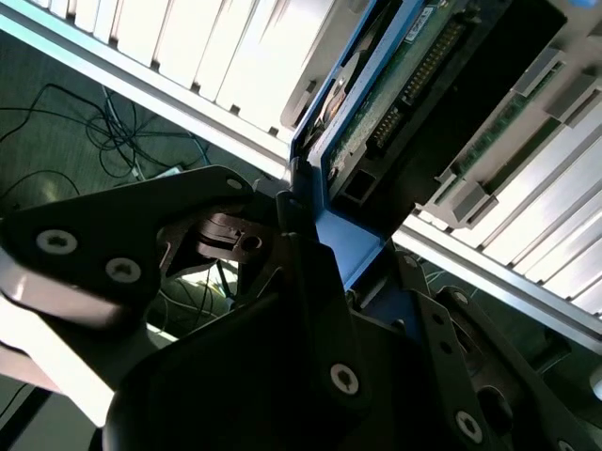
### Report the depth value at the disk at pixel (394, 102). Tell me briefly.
I'd estimate 10.7 centimeters.

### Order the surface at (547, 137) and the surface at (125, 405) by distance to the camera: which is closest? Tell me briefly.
That's the surface at (125, 405).

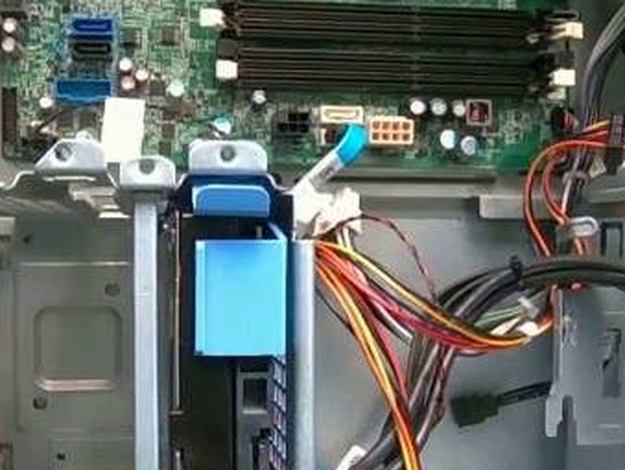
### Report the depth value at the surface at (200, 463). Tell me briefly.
I'd estimate 16.3 centimeters.

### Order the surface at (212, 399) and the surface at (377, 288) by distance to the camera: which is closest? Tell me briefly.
That's the surface at (212, 399).

